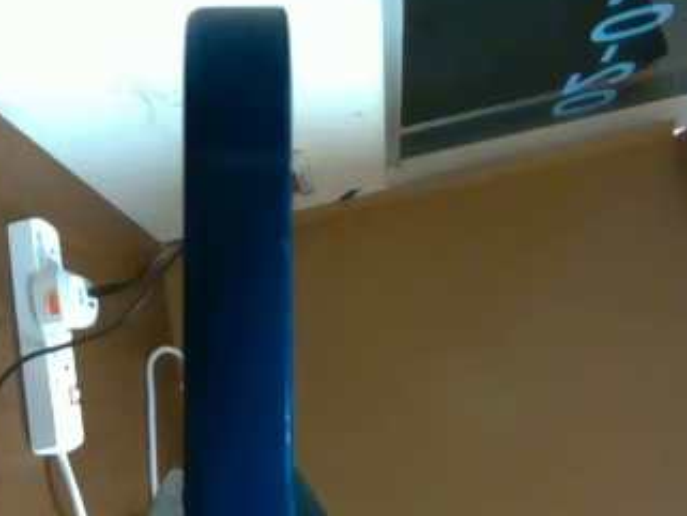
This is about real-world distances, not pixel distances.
The distance separating the point at (589, 315) and the point at (240, 382) is roughly 39 in.
The point at (22, 294) is at a depth of 22 in.
The distance between the camera and the point at (215, 73) comes out to 3 in.
Relative to the camera, the point at (600, 469) is deeper than the point at (645, 11) by 5 in.
The distance between the camera and the point at (628, 11) comes out to 32 in.
Going straight from the point at (628, 11) to the point at (645, 11) covers 1 in.
The Euclidean distance from the point at (22, 294) to the point at (600, 469) measures 30 in.
